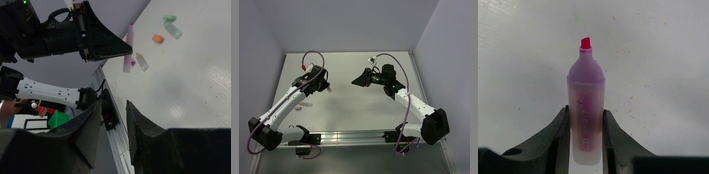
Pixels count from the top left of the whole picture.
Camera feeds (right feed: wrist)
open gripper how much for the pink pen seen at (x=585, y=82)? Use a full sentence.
From the image, the width of the pink pen seen at (x=585, y=82) is estimated at 2.3 centimetres.

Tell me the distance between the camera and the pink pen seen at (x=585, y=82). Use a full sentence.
The distance between the lens and the pink pen seen at (x=585, y=82) is 12.4 centimetres.

